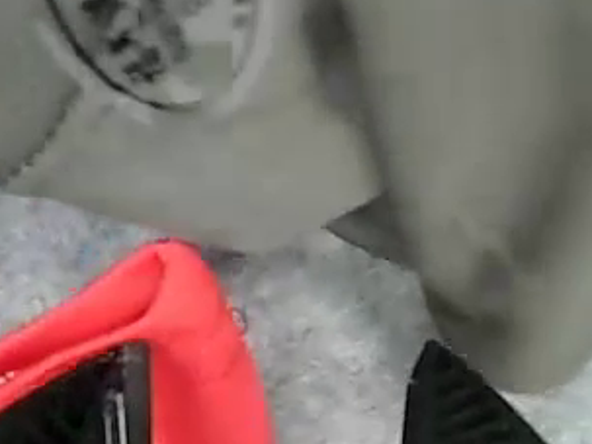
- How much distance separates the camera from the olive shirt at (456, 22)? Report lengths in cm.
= 10.7
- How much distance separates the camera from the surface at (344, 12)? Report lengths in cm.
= 10.2
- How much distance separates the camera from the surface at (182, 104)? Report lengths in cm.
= 10.0
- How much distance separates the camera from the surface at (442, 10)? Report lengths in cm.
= 10.5
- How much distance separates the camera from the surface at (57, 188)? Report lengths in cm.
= 10.2
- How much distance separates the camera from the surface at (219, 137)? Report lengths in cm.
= 10.5
